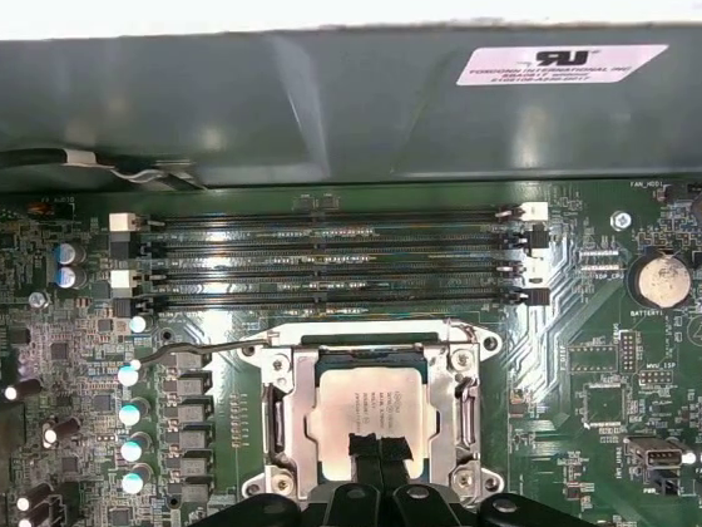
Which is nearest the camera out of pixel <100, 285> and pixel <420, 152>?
pixel <420, 152>
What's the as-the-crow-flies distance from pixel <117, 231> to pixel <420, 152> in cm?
11.2 cm
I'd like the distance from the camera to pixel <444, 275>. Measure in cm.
19.4 cm
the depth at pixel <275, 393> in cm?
19.4 cm
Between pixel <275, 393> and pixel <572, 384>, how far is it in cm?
11.8 cm
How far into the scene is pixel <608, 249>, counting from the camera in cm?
19.6 cm
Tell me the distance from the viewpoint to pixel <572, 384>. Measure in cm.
19.7 cm
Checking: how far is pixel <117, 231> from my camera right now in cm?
17.9 cm
